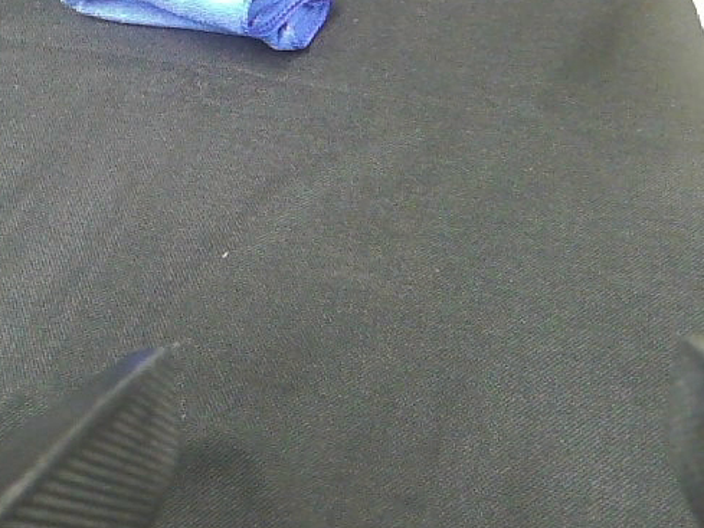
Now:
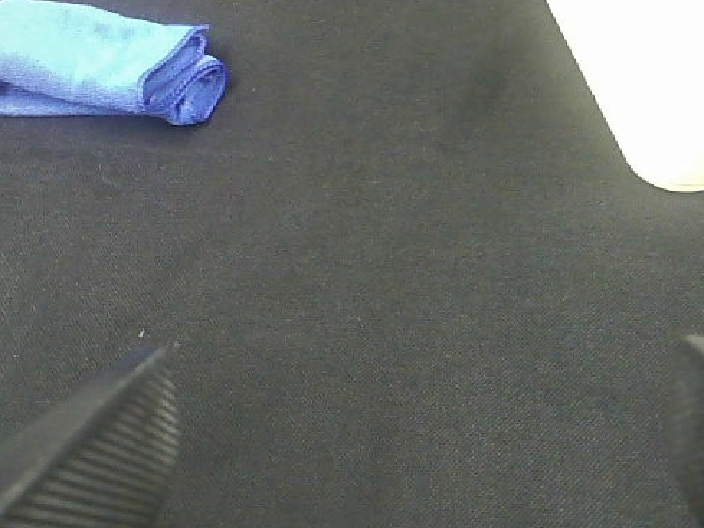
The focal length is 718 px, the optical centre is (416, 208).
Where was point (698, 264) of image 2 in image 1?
out of view
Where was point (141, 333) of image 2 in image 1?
[225, 254]
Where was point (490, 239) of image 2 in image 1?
[582, 206]
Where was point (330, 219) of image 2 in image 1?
[419, 164]
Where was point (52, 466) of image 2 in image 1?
on the gripper
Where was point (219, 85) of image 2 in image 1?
[322, 13]
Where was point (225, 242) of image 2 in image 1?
[313, 174]
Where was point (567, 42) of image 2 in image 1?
[695, 3]
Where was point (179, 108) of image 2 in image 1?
[280, 33]
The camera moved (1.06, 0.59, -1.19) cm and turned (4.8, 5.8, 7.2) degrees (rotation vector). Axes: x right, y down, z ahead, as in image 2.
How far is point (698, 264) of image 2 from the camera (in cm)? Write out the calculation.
In image 1: out of view, so can't triangulate
Depth by eye ≈ 41.2 cm
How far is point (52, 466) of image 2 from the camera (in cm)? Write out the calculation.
In image 1: it moves with the camera, so can't triangulate
Depth by eye ≈ 8.2 cm
